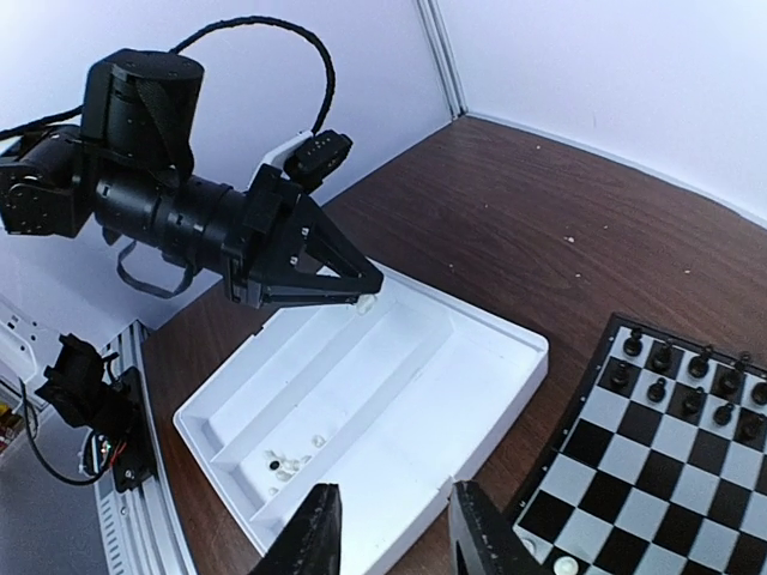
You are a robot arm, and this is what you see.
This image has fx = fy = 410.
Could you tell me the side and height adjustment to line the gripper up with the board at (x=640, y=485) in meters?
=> right: 0.178 m, down: 0.137 m
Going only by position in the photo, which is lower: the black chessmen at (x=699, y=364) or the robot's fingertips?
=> the robot's fingertips
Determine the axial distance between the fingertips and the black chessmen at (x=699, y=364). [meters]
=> 0.150 m
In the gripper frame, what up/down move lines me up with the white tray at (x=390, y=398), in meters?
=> down: 0.152 m
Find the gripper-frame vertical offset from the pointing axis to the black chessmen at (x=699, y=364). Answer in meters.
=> down: 0.077 m
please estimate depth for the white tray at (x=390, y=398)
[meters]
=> 0.360 m
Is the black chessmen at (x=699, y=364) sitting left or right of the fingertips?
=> right
